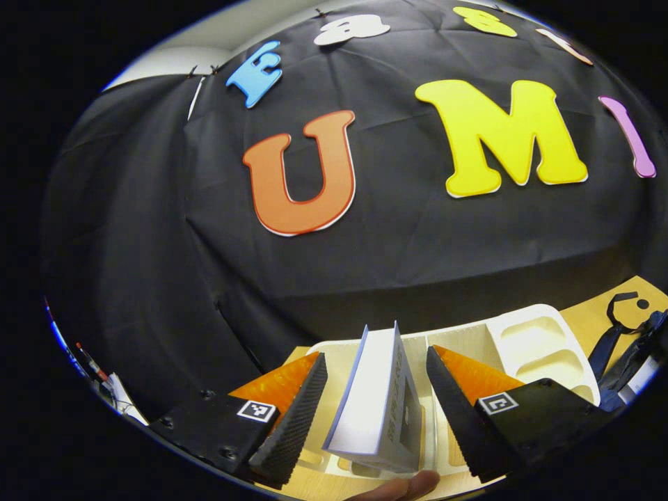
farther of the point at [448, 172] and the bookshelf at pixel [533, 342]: point at [448, 172]
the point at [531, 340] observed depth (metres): 0.161
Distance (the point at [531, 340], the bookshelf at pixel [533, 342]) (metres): 0.004
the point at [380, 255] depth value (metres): 0.428
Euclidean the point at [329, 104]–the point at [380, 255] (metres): 0.403
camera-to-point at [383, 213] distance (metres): 0.411
